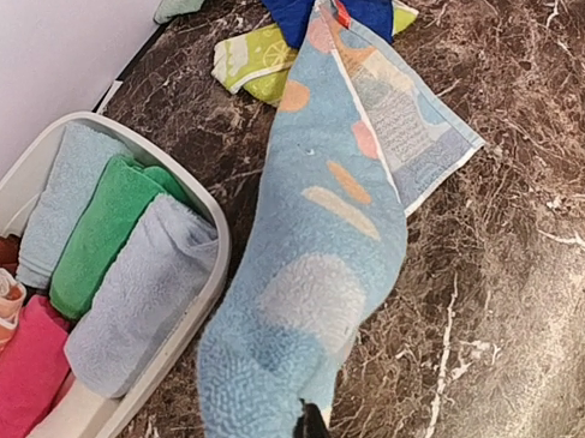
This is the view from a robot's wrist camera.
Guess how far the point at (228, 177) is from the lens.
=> 419 millimetres
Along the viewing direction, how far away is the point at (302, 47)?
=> 410 millimetres
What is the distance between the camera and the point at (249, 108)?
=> 446 millimetres
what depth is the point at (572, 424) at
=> 283 millimetres
